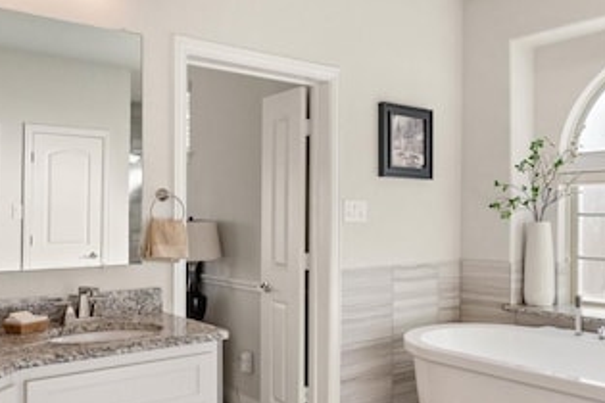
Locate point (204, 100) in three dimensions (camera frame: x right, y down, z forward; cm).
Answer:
(-67, -69, 424)

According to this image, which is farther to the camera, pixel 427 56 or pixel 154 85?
pixel 427 56

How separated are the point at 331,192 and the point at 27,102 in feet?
4.99

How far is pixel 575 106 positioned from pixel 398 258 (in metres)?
1.36

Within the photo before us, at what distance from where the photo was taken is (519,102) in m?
3.69

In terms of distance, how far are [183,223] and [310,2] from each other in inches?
53.8

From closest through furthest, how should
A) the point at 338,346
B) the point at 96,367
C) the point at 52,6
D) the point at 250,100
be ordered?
the point at 96,367 < the point at 52,6 < the point at 338,346 < the point at 250,100

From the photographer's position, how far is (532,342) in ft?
10.3

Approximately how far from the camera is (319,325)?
3233 mm

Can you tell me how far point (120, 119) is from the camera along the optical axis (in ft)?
8.18

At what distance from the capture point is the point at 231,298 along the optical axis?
3.98m

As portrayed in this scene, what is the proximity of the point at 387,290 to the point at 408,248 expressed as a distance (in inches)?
11.5

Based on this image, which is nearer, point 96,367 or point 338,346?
point 96,367

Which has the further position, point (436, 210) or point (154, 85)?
point (436, 210)

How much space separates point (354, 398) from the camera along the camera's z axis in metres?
3.29

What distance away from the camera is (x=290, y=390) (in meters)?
3.38

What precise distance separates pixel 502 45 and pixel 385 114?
896 millimetres

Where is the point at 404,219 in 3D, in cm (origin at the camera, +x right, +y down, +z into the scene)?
(59, 11, 354)

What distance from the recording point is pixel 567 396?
7.38 feet

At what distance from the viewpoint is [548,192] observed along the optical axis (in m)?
3.66

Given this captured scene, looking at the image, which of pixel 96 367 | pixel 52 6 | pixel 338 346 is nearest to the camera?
pixel 96 367

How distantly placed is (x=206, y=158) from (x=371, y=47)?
4.74 ft

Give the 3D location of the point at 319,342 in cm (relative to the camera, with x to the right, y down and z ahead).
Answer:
(9, 75, 324)
